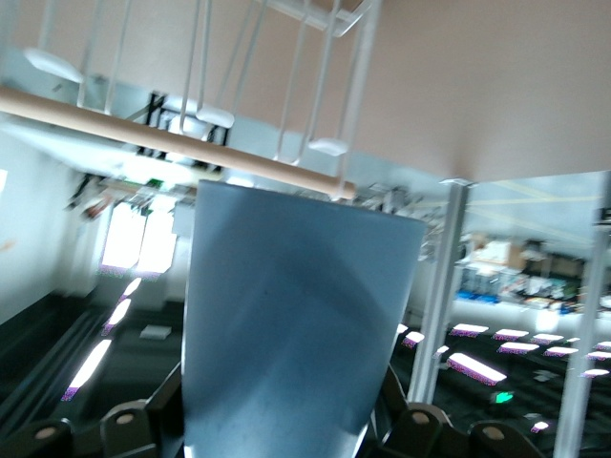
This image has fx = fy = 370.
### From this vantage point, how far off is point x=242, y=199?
93 millimetres.

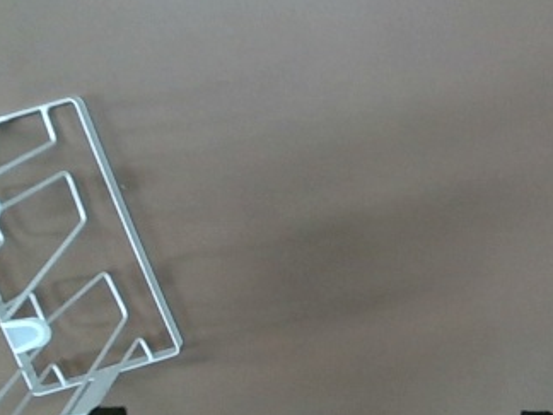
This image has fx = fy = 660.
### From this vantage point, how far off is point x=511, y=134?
494 millimetres.

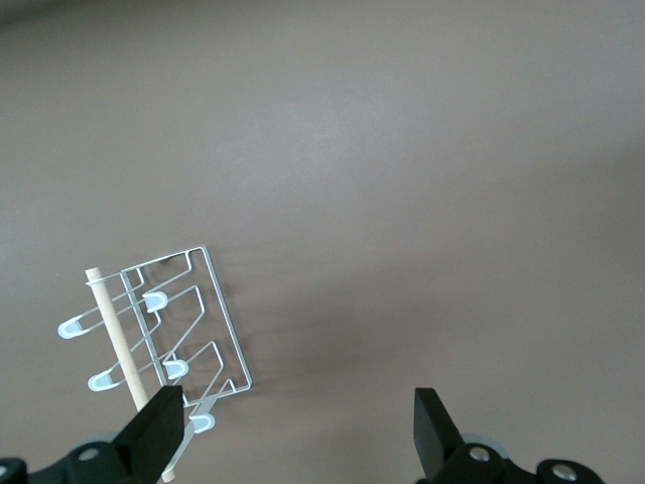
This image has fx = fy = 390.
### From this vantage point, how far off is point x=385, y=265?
559 millimetres.

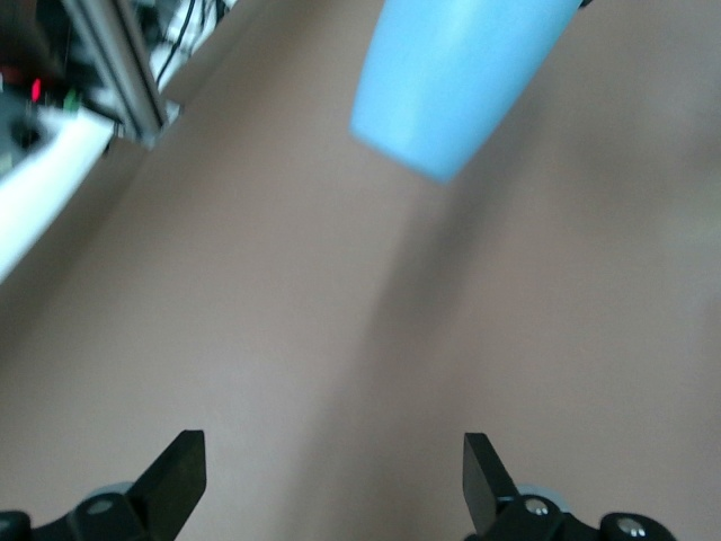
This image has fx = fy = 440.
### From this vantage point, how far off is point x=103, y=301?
457 millimetres.

